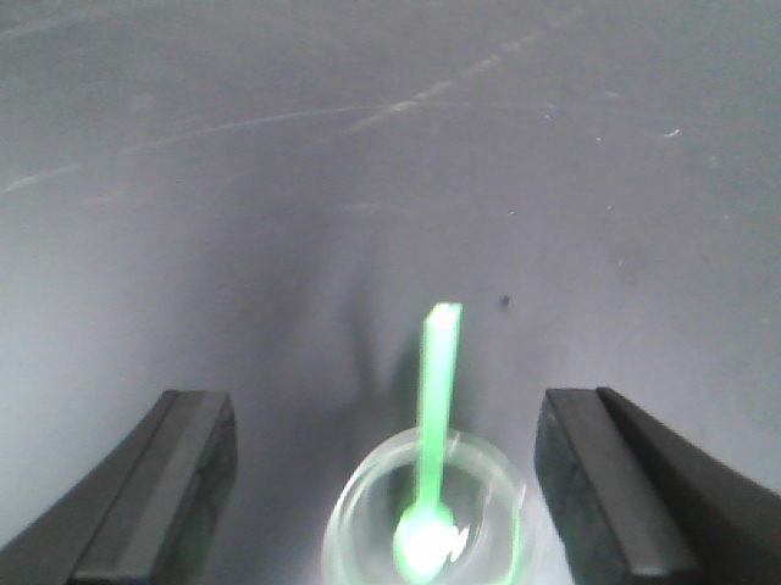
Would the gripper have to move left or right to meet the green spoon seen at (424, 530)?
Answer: right
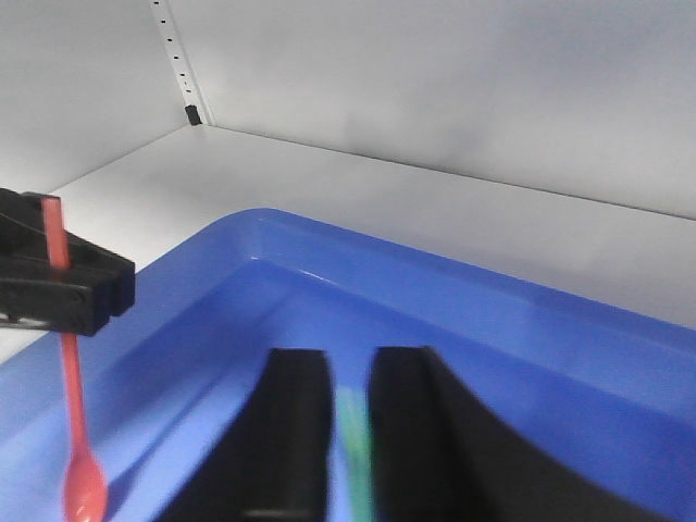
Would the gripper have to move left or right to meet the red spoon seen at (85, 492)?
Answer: left
